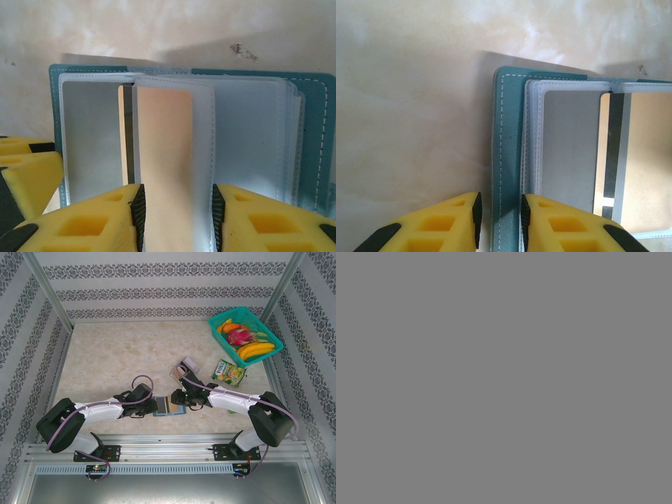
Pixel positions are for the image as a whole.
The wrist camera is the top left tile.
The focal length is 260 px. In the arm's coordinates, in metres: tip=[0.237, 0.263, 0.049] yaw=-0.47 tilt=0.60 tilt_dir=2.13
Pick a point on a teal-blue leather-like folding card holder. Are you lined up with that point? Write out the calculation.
Teal-blue leather-like folding card holder: at (311, 135)
Where the gripper would land if lowered straight down: (191, 185)
Error right in the image ≈ 0.038 m
Error up in the image ≈ 0.019 m
Image right, in the arm's axes = (cos(yaw), sin(yaw)) = (cos(-0.47), sin(-0.47)) = (0.892, -0.453)
Image up, in the arm's axes = (-sin(yaw), cos(yaw)) = (0.453, 0.892)
Move = error right * image right + error up * image up = 0.038 * (0.892, -0.453) + 0.019 * (0.453, 0.892) = (0.043, 0.000) m
New position = tip + move = (0.237, 0.263) + (0.043, 0.000) = (0.280, 0.263) m
Length of the move = sqrt(0.043^2 + 0.000^2) = 0.043 m
Lined up (within 0.02 m)? 0.043 >= 0.02, so no
